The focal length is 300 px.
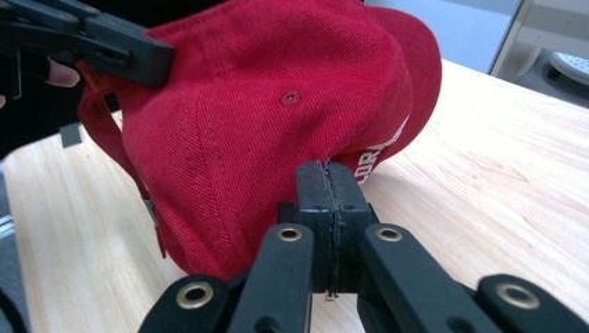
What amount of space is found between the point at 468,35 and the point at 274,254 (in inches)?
59.02

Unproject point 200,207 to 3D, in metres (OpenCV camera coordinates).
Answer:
(-0.036, 0.016, 0.118)

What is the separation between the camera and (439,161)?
32.4cm

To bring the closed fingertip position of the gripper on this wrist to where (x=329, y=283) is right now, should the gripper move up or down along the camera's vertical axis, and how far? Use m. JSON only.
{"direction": "down", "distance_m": 0.025}

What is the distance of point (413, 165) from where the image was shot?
0.321m

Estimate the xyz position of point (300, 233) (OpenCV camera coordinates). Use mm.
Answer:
(2, 16, 69)

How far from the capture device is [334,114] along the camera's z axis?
0.118m

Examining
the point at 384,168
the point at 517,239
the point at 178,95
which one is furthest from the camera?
the point at 384,168

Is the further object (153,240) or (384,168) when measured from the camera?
(384,168)

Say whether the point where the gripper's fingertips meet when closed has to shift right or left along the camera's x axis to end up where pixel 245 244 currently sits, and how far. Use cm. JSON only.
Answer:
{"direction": "left", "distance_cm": 2.8}

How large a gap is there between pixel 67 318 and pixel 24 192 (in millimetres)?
169

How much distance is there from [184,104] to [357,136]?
3.28 inches

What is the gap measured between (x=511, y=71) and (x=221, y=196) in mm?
1713

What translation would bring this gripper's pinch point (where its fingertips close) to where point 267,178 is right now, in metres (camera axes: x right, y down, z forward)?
(-0.019, -0.002, 0.008)

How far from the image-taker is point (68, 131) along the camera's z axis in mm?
382

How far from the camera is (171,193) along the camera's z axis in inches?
4.90

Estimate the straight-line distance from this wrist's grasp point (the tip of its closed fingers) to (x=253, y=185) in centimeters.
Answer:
2.6

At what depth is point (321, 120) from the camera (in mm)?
120

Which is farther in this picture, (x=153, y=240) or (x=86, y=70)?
(x=153, y=240)

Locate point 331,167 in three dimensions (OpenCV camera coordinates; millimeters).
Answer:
(13, 0, 110)

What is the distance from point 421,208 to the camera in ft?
0.919

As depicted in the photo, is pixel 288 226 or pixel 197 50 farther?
pixel 197 50

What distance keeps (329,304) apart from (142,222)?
0.183 metres

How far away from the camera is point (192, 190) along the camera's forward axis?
0.391ft

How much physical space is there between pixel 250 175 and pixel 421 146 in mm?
277

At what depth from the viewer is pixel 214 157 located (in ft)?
0.395

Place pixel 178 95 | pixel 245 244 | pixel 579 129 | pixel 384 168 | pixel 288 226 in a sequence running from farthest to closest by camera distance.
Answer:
pixel 579 129 → pixel 384 168 → pixel 178 95 → pixel 245 244 → pixel 288 226
